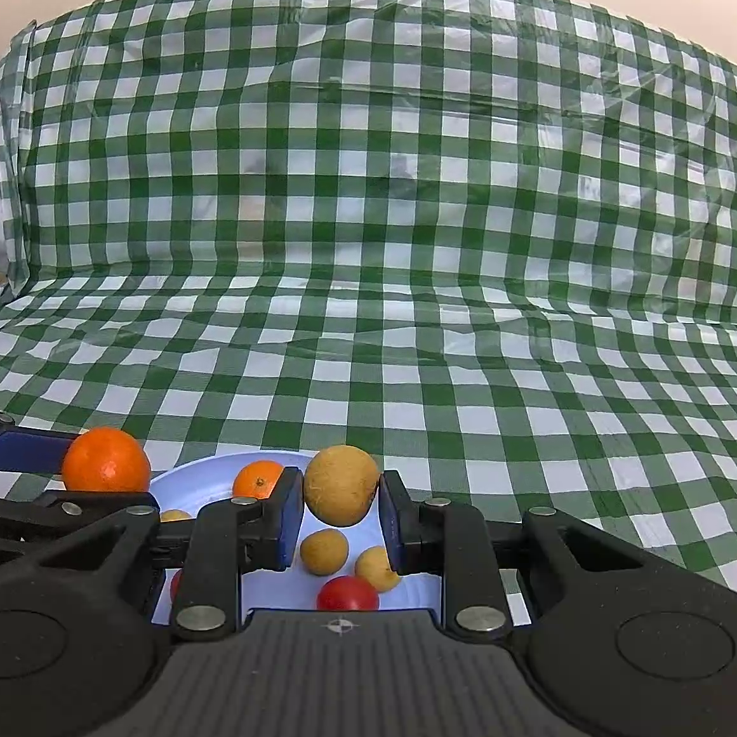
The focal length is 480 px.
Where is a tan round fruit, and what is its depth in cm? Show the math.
Location: (340, 480)
Edge pixels: (326, 523), (352, 446)
Span in pixels = √((352 - 326)² + (523 - 446)²) = 81 px
Real span ≈ 2.5 cm
Depth = focal length · real span / span in pixels = 480 · 2.5 / 81 = 14.8 cm
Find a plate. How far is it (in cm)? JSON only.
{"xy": [195, 483], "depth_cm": 29.2}
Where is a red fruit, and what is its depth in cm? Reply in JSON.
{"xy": [344, 592], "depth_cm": 21.9}
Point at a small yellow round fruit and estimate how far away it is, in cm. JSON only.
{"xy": [372, 566], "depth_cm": 24.0}
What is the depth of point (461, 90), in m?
0.50
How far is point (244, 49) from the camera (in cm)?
49.4
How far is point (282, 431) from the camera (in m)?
0.36
